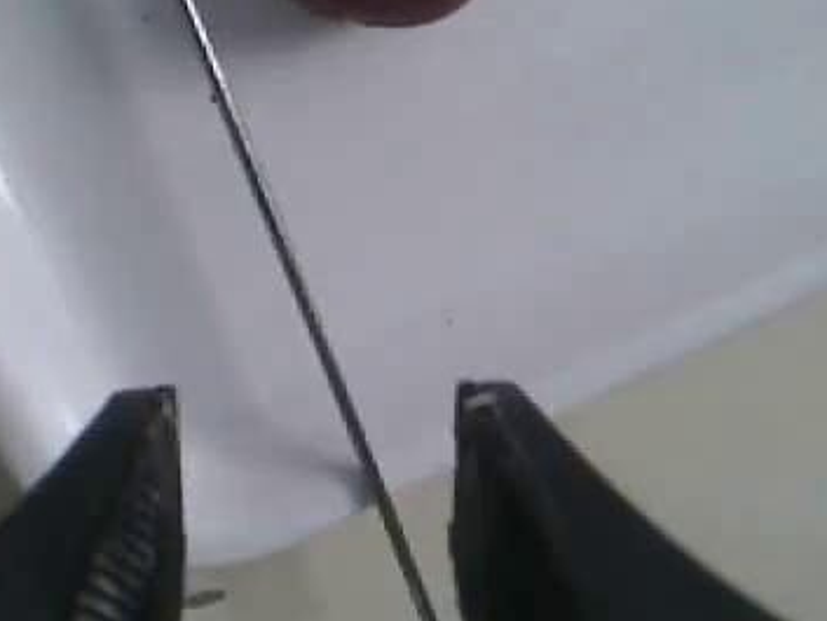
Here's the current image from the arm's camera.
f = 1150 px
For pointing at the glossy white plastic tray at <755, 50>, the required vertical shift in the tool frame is up.
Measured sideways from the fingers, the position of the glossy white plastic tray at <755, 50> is 2.7 in right.
